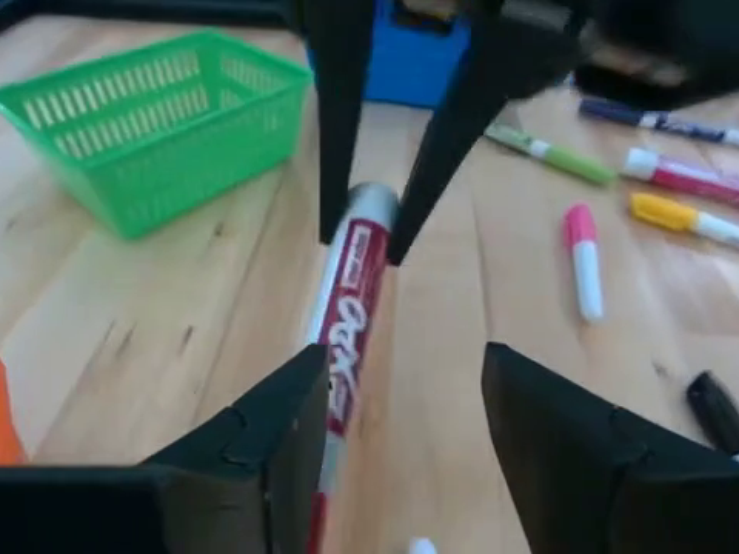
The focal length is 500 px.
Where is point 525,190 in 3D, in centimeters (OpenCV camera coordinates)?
(10.0, -5.6, 32.1)

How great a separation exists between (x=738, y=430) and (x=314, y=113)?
32.5cm

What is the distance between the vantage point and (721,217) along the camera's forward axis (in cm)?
30.9

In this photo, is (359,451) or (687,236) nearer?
(359,451)

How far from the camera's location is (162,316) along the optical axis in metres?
0.235

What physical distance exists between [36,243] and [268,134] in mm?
142

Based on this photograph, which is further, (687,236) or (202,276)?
(687,236)

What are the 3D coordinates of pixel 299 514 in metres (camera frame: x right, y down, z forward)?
(-0.011, 0.038, 0.078)

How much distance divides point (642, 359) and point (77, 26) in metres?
0.579

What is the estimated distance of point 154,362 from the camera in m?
0.216

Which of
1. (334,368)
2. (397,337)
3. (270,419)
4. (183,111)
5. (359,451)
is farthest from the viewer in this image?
(183,111)

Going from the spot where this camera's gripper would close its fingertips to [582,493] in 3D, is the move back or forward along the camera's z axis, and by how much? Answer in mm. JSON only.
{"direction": "back", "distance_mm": 42}

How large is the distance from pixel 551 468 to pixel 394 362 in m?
0.147

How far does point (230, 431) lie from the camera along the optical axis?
0.066 metres

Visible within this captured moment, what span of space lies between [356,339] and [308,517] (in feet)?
0.170

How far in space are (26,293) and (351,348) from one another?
0.200m

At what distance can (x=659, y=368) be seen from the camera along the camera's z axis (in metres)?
0.225

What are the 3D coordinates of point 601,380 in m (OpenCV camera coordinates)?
(0.102, 0.046, 0.219)

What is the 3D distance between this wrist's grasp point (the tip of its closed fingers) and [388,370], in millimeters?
111

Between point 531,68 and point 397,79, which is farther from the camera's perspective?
point 397,79

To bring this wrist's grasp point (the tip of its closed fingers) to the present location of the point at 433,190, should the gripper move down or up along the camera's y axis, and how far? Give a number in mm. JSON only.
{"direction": "up", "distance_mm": 46}

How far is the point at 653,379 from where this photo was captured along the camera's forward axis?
0.221m

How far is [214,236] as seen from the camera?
0.277 metres

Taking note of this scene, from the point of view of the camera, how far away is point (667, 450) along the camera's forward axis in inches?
2.48

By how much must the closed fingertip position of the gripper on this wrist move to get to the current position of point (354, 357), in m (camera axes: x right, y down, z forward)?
(-0.013, 0.000, 0.018)

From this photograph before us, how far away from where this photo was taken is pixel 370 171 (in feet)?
1.081

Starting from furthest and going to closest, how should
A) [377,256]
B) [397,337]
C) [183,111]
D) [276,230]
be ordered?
[183,111], [276,230], [397,337], [377,256]
